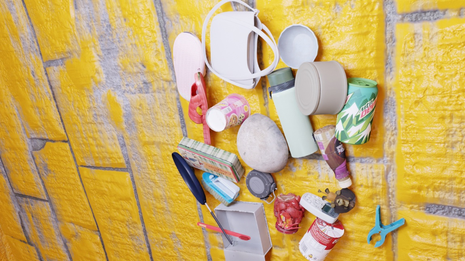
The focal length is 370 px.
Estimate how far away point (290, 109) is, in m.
0.926
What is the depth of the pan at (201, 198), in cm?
119.5
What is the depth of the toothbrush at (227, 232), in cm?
119.4
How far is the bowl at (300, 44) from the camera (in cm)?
91.1
